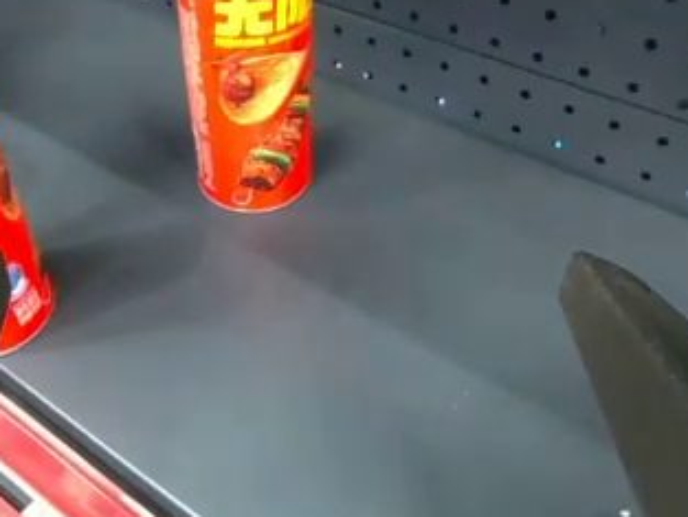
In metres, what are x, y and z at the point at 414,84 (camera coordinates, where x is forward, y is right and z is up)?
(0.468, 0.041, 0.106)

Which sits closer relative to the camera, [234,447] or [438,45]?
[234,447]

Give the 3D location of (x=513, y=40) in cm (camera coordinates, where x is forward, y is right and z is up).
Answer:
(42.2, 8.9, 11.7)

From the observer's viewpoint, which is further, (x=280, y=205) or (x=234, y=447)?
(x=280, y=205)

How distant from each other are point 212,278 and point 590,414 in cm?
19.1

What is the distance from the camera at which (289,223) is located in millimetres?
411

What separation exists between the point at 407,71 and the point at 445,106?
1.24 inches

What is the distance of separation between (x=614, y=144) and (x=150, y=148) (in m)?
0.266

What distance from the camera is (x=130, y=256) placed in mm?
390

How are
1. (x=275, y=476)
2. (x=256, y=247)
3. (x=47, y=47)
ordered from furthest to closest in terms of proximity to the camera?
(x=47, y=47) → (x=256, y=247) → (x=275, y=476)

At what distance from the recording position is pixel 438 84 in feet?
1.510

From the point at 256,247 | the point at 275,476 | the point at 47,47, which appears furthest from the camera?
the point at 47,47

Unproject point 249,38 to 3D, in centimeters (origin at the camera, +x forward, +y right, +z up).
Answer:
(33.2, -4.3, 9.9)

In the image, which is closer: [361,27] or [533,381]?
[533,381]

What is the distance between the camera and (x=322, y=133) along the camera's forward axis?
18.26 inches

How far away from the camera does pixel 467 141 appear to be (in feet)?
1.516

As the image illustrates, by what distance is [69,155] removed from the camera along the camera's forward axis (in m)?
0.445

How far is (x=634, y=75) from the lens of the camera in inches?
15.78

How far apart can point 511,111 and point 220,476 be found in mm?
271

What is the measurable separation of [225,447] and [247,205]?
0.489ft

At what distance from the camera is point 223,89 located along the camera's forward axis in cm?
35.1

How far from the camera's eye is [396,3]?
1.454ft

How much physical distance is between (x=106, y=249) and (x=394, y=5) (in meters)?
0.220
